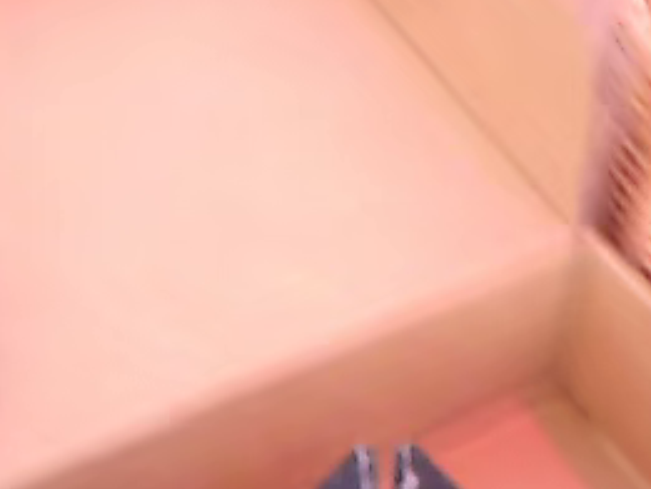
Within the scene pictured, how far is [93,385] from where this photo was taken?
283mm

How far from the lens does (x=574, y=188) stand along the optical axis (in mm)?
305

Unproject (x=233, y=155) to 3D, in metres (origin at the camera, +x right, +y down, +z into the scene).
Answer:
(-0.027, -0.026, 0.335)

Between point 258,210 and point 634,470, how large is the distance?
13.4 cm

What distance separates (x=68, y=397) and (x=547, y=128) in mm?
146

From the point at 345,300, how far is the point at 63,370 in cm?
7.4

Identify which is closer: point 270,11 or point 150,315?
point 150,315

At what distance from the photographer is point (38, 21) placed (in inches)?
14.96

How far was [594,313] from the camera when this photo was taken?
0.318 meters

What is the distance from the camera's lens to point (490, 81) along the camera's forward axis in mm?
330

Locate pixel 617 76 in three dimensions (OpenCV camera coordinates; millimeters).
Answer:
(81, -47, 313)

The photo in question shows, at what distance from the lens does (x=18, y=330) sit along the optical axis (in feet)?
0.968

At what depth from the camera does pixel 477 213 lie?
1.041 ft

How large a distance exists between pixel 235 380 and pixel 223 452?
0.080ft

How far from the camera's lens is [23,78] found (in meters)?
0.360

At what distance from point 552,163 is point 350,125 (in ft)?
0.213

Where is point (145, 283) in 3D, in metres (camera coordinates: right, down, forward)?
(-0.048, 0.010, 0.304)

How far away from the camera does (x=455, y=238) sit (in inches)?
12.24

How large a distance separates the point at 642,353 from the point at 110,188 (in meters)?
0.157
